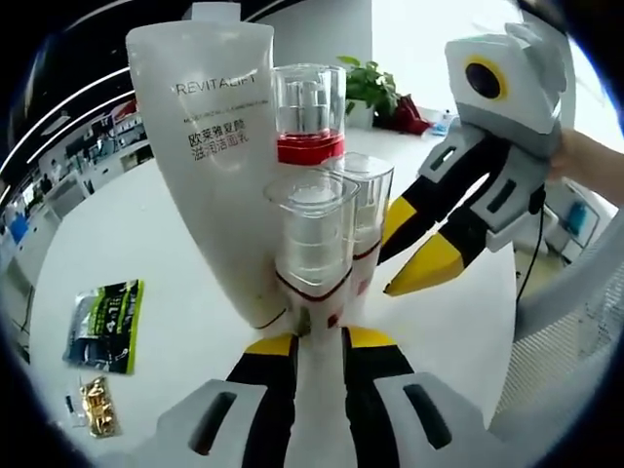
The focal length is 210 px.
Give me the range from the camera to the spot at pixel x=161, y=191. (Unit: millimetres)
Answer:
368 mm or so.
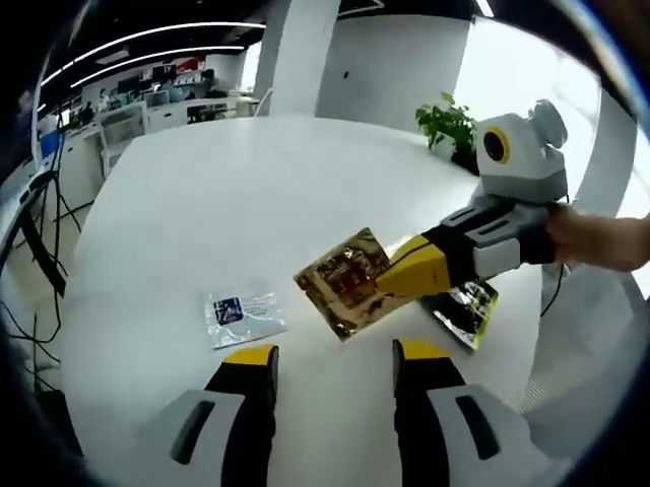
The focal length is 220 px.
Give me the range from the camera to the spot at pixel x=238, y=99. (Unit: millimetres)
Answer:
1847 mm or so.
